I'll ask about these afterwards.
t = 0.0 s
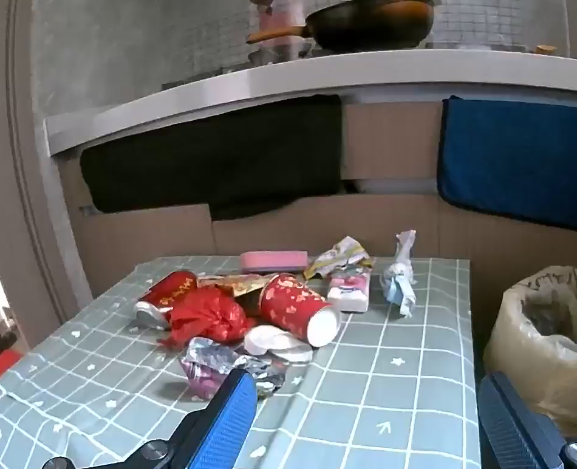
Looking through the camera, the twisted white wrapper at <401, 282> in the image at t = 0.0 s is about 17.9 inches away.
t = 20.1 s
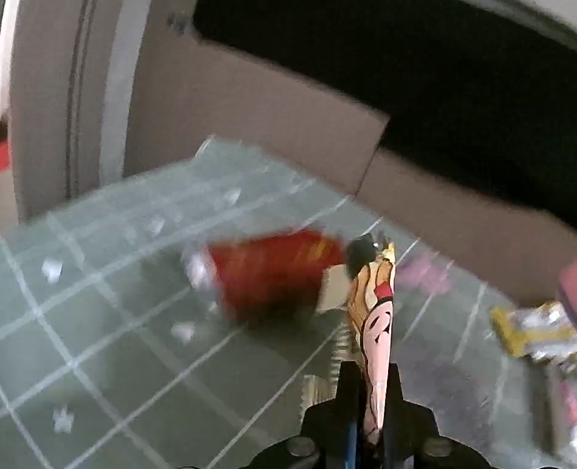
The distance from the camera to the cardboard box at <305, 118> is 17.9 inches.
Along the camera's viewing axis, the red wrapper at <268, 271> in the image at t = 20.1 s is 8.6 inches out.
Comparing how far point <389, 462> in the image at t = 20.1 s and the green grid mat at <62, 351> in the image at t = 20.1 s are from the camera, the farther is the green grid mat at <62, 351> in the image at t = 20.1 s.
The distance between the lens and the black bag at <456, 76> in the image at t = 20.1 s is 12.7 inches.
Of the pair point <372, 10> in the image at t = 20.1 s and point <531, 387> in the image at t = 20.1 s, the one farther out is point <372, 10> in the image at t = 20.1 s.
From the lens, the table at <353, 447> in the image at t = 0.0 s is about 10.3 inches away.
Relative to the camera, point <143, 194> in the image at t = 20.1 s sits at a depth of 12.6 inches.
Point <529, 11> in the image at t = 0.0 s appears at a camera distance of 31.5 inches.
